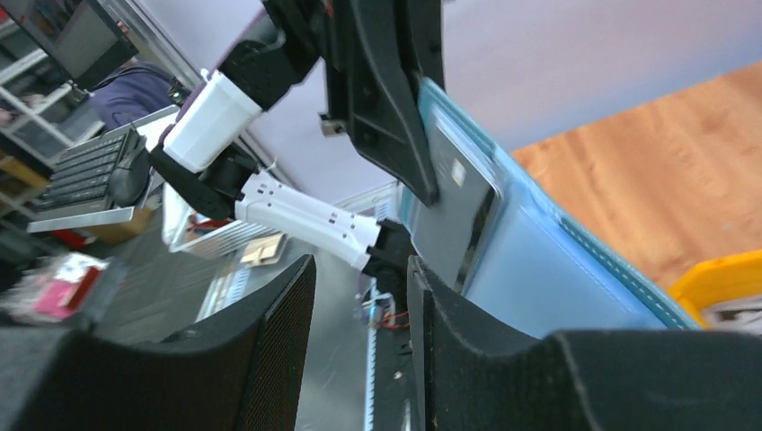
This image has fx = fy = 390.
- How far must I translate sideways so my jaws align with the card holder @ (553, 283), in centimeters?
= 6.9 to the right
